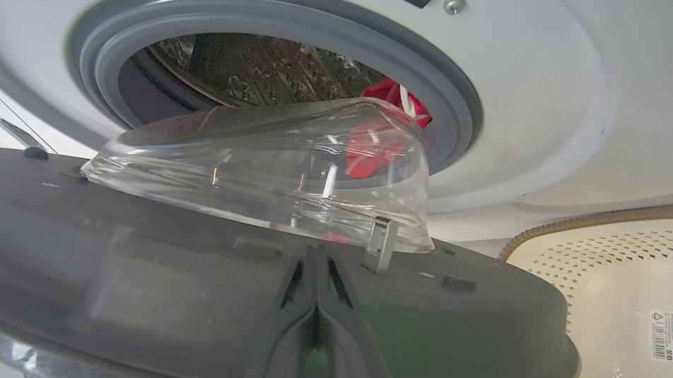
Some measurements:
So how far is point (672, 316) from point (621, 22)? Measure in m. 0.393 m.
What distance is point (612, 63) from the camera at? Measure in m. 0.193 m.
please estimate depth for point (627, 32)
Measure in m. 0.174 m.
